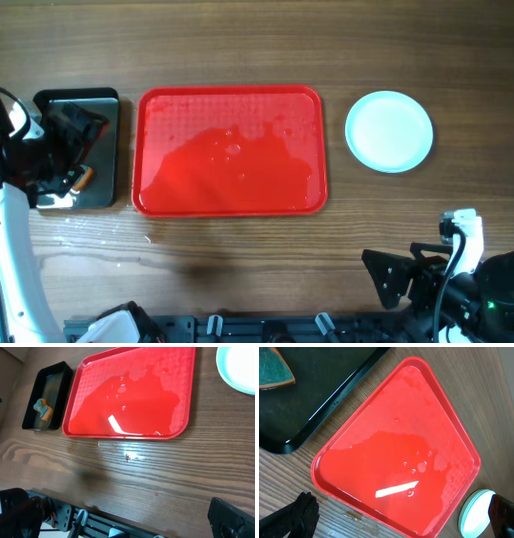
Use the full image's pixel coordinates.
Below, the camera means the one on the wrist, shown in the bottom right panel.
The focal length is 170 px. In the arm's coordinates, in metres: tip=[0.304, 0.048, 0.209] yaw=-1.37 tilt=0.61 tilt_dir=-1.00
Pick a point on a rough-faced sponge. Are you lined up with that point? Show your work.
Rough-faced sponge: pixel (262, 368)
Where the gripper would land, going straight down: (327, 434)
Offset right in the image ≈ -0.067 m
Offset up in the image ≈ 0.089 m
Image right, in the arm's axes = (cos(yaw), sin(yaw)) = (cos(-1.37), sin(-1.37)) = (0.199, -0.980)
Image up, in the arm's axes = (-sin(yaw), cos(yaw)) = (0.980, 0.199)
Move = offset right × image right + offset up × image up = -0.067 × (0.199, -0.980) + 0.089 × (0.980, 0.199) = (0.074, 0.083) m
Goal = tip + move = (0.304, 0.048) + (0.074, 0.083) = (0.378, 0.131) m
Distance to move = √(0.074² + 0.083²) = 0.111 m
Lined up (within 0.02 m)? 0.111 ≥ 0.02, so no
